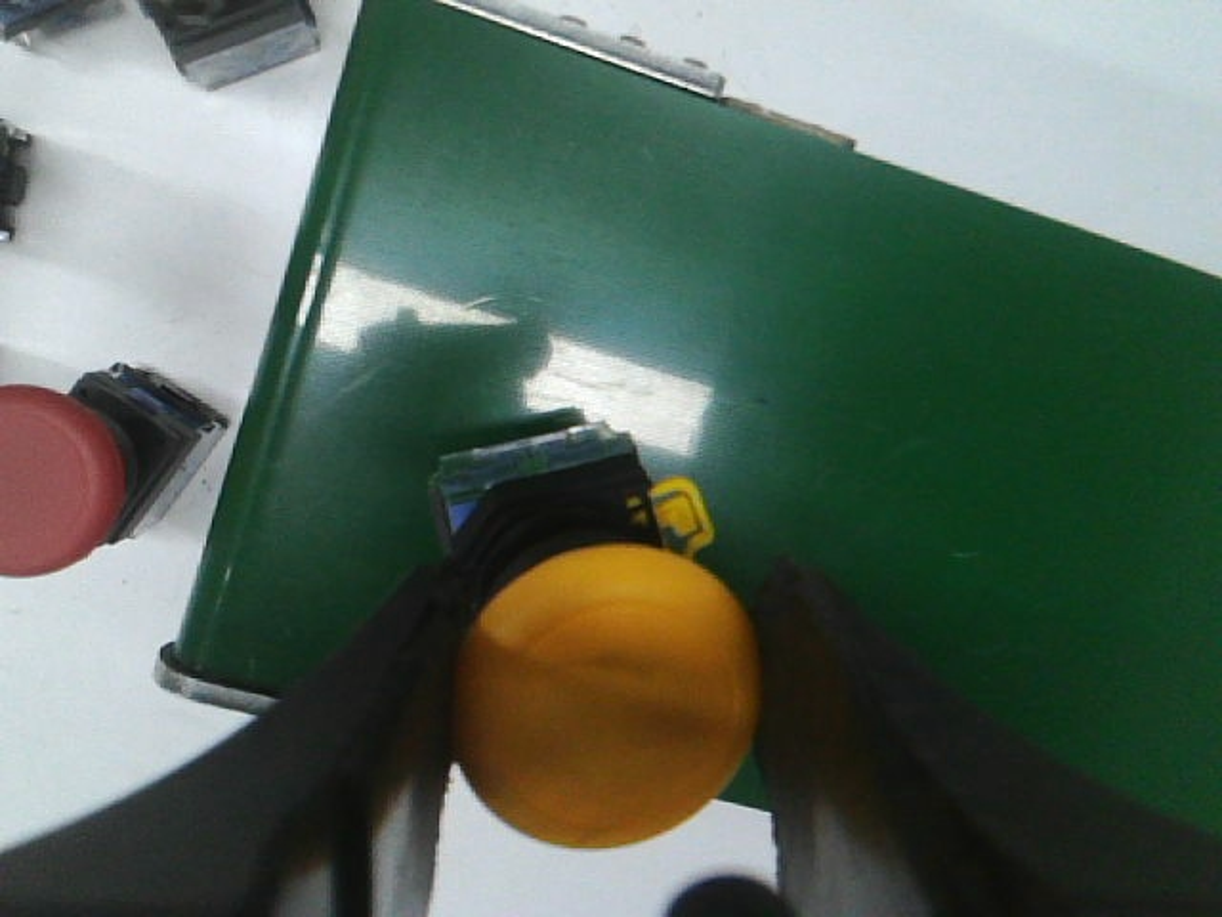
Teleop here, how wide is the yellow mushroom-head push button seen at (608, 673) so I can set the jaws? No need to be exact. 4 centimeters
In three-dimensional space, how far apart are the red button seen at (62, 459) and the yellow mushroom-head push button seen at (608, 673)? No need to be exact. 13 centimeters
What's the range from the camera to the yellow mushroom-head push button seen at (608, 673)? No need to be exact. 11 centimeters
